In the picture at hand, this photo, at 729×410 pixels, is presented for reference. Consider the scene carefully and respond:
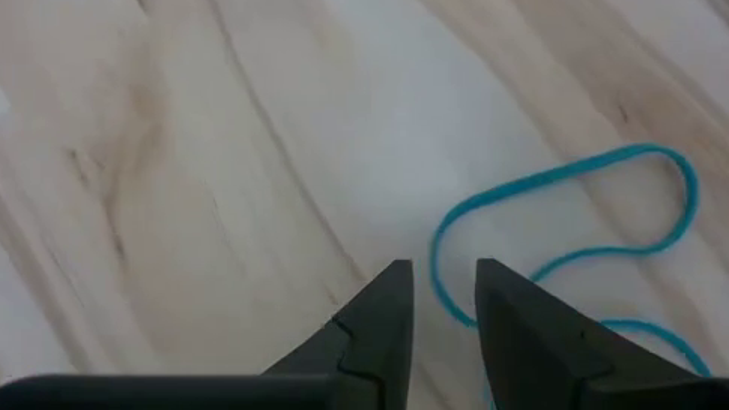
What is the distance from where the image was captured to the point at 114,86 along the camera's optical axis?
0.142m

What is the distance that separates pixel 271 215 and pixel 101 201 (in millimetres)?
47

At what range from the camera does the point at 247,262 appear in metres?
0.131

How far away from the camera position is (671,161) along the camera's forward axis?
127mm

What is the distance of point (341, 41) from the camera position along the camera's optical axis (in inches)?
5.50

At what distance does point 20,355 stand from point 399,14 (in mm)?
136

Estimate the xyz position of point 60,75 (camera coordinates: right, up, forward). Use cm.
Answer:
(-8.7, 3.7, 14.4)

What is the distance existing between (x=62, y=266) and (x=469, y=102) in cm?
11.8

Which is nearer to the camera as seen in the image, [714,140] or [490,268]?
[490,268]

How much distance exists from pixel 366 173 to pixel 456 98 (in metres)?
0.033

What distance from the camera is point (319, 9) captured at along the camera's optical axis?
142 mm

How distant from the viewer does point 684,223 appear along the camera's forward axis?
0.123m

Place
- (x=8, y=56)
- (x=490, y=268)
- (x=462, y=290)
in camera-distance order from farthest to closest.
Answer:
1. (x=8, y=56)
2. (x=462, y=290)
3. (x=490, y=268)

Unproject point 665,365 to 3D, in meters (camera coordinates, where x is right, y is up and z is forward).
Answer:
(0.039, -0.021, 0.060)

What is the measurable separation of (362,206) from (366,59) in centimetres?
4.2

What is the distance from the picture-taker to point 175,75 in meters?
0.142

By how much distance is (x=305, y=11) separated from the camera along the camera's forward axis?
5.60 inches

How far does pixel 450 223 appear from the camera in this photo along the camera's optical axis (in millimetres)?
129

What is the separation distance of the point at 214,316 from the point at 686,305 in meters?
0.123

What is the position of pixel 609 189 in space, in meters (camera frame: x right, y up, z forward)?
(0.066, 0.004, 0.127)

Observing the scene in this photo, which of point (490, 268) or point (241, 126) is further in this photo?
point (241, 126)

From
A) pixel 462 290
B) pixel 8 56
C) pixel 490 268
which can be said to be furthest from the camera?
pixel 8 56
